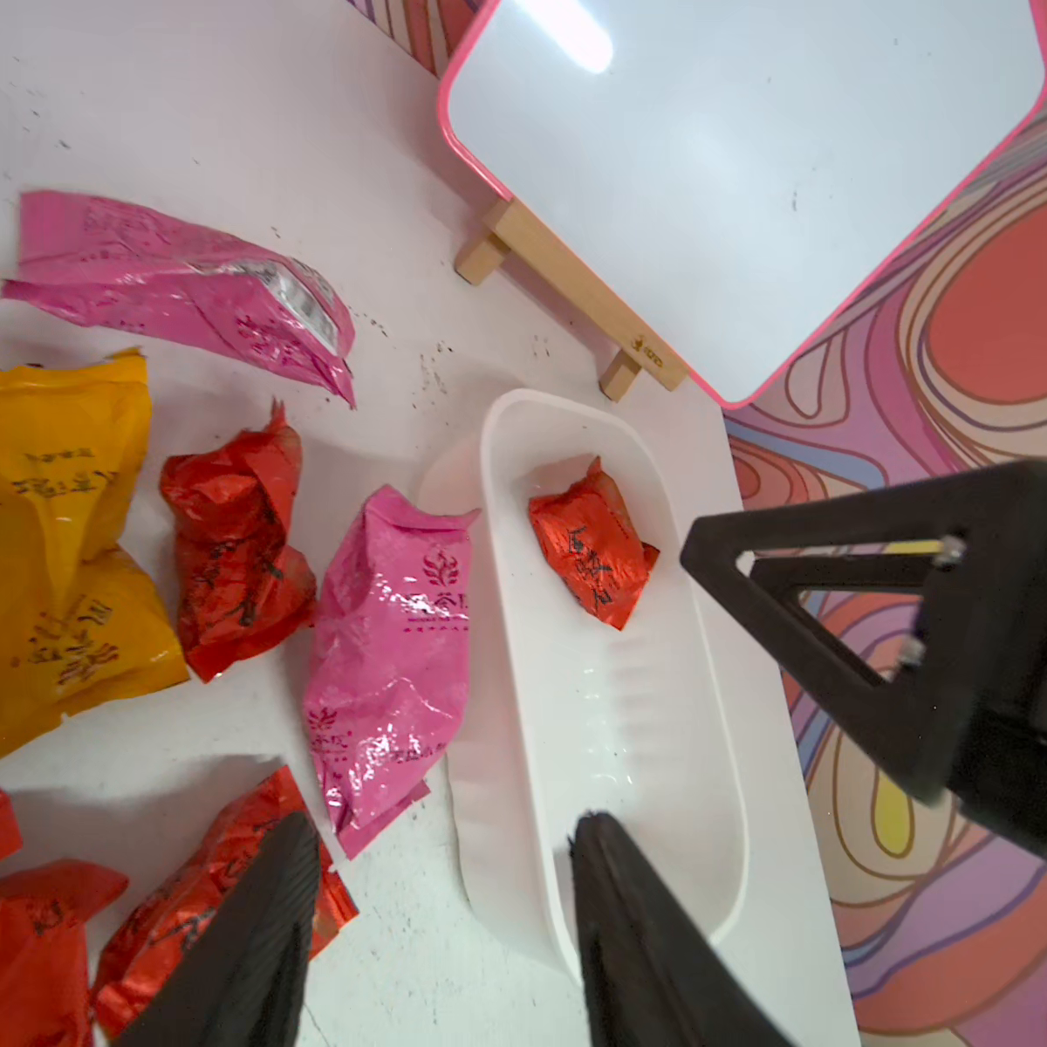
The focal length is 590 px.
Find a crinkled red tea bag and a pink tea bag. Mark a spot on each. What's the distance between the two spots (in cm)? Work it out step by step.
Crinkled red tea bag: at (595, 550), depth ≈ 34.8 cm
Pink tea bag: at (392, 626), depth ≈ 20.2 cm
Difference across the image ≈ 10.9 cm
Depth difference = 34.8 − 20.2 = 14.6 cm
Total distance = √(difference across the image² + depth difference²) = √(10.9² + 14.6²) = 18.2 cm
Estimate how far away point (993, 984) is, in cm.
46.0
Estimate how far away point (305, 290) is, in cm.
22.7
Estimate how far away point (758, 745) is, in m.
0.478
